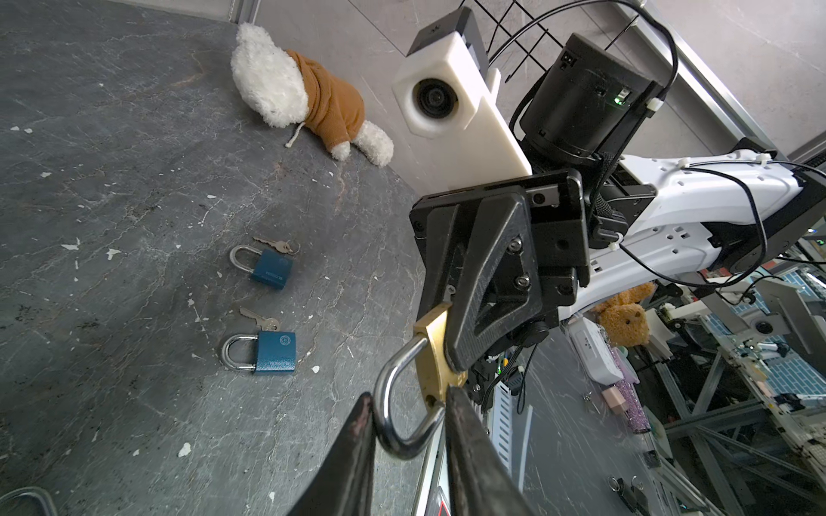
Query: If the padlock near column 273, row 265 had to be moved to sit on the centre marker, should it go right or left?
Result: right
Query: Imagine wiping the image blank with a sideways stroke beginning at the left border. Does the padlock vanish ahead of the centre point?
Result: yes
